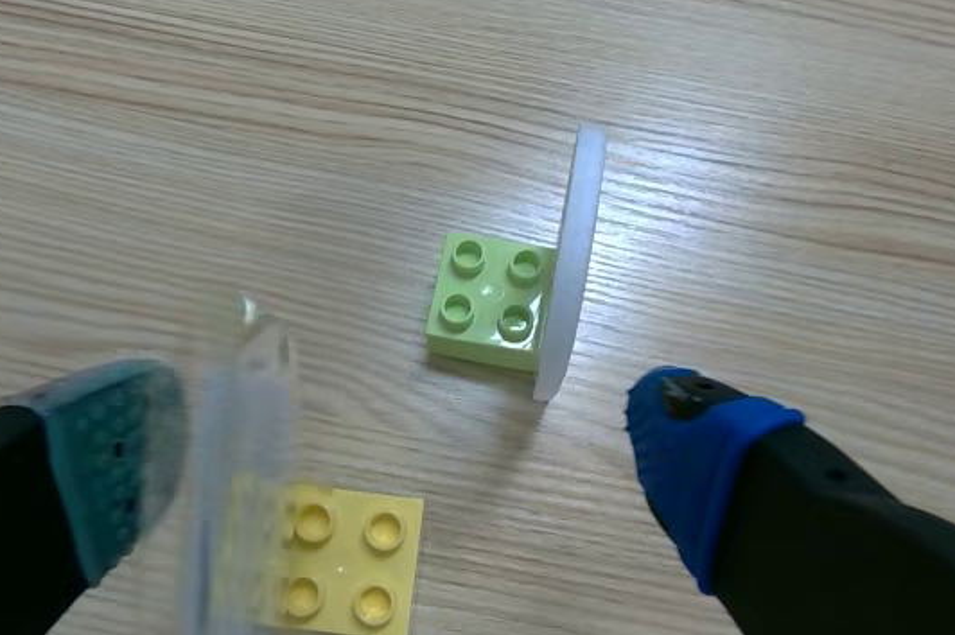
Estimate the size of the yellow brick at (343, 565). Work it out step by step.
True size: about 3.8 cm
Opposite edges: (334, 634), (353, 490)
Apparent size = sqrt((353 - 334)^2 + (634 - 490)^2) = 145 px
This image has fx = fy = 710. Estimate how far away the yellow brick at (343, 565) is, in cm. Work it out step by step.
Depth = focal length * true size / apparent size = 710 * 3.8 / 145 = 18.6 cm
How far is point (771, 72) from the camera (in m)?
0.244
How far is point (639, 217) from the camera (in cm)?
22.9
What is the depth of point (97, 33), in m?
0.237
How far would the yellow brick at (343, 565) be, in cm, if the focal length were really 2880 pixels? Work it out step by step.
Depth = focal length * true size / apparent size = 2880 * 3.8 / 145 = 75.5 cm
